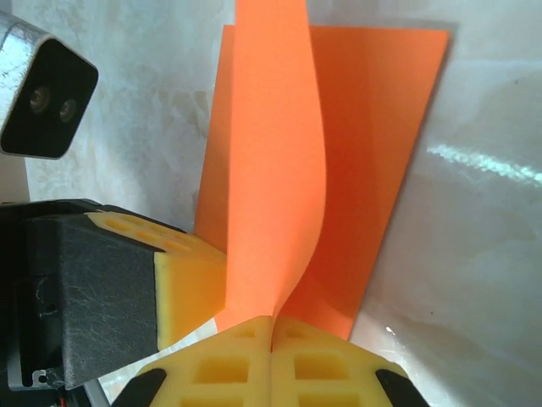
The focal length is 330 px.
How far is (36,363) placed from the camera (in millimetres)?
111

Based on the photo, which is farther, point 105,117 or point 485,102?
point 105,117

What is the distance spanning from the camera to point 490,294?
0.254ft

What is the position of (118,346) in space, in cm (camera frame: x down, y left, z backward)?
(4.5, 5.0, -10.8)

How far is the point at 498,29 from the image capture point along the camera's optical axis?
0.072 meters

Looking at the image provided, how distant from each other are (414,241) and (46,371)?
0.127 meters

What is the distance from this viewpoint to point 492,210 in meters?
0.076

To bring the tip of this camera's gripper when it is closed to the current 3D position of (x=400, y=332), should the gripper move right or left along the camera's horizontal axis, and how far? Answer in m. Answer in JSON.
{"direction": "right", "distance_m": 0.036}

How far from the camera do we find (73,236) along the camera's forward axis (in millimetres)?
105

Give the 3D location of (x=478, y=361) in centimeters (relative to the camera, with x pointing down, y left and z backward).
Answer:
(3.8, -5.0, -8.0)

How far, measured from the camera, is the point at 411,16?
3.32 inches

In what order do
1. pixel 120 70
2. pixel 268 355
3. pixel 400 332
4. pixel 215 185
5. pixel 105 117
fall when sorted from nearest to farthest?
pixel 268 355
pixel 400 332
pixel 215 185
pixel 120 70
pixel 105 117

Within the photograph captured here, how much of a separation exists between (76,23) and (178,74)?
0.170 metres

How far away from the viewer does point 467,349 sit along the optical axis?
82mm

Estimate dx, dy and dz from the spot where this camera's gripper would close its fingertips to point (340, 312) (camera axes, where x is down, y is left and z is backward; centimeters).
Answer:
(-0.2, -2.1, -1.3)

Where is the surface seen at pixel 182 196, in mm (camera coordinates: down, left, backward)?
(-6, 46, -171)

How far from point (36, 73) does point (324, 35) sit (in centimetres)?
8.7

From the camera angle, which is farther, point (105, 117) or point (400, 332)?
point (105, 117)

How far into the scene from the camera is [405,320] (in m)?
0.093

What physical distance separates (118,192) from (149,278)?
14.3 cm

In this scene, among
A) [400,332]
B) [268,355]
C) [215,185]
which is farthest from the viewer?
[215,185]

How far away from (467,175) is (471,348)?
42mm

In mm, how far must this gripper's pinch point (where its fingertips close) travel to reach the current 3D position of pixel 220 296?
39

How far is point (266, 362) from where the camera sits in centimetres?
6.6

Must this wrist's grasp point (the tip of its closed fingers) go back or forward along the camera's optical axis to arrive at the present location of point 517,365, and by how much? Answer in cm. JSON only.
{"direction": "back", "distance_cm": 1.8}

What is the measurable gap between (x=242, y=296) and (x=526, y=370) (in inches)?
3.00

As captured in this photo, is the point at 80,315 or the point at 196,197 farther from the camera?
the point at 196,197
